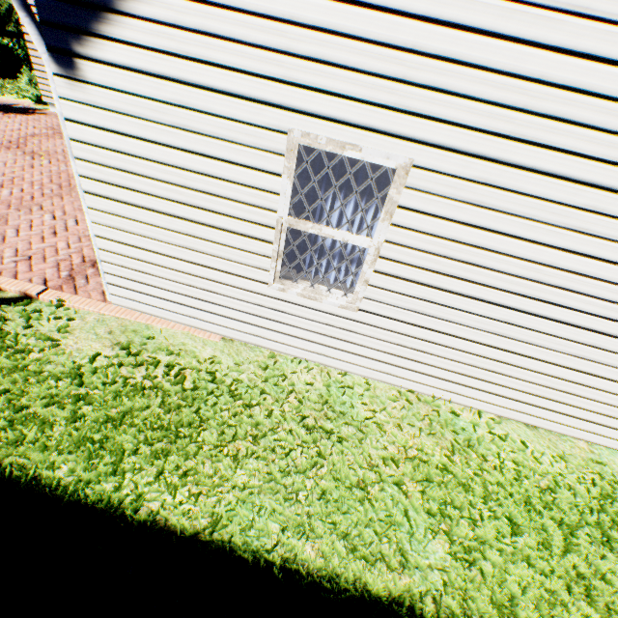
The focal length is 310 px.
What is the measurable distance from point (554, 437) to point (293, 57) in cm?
490

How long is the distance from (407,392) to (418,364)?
41 centimetres

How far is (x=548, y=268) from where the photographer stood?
8.96 ft

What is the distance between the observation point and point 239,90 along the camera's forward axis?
2416 millimetres

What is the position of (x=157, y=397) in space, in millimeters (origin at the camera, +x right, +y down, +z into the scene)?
(-1529, 894, 3127)

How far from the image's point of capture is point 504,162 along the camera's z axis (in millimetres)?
2342

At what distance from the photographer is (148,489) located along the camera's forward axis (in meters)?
2.48

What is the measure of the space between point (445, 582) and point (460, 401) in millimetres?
2022

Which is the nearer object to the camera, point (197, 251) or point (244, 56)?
point (244, 56)

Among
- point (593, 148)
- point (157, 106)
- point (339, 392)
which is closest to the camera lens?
point (593, 148)

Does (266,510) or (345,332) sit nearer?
(266,510)

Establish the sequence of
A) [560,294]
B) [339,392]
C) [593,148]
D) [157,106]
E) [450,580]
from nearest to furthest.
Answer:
[593,148] → [450,580] → [157,106] → [560,294] → [339,392]

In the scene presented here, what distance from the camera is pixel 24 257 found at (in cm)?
477

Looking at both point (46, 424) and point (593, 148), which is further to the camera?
point (46, 424)

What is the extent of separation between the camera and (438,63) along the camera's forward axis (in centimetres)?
209

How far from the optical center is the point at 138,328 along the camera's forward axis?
12.9ft

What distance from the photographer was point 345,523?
2.49 m

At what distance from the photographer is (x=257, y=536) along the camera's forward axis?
2.32m

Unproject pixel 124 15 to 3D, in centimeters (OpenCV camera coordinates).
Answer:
(-137, -217, 229)

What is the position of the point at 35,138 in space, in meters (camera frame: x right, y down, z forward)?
(-8.01, -4.99, 9.04)

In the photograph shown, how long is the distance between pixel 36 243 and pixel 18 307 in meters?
1.73

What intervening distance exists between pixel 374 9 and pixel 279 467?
347 cm

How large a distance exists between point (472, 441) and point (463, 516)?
0.97 meters
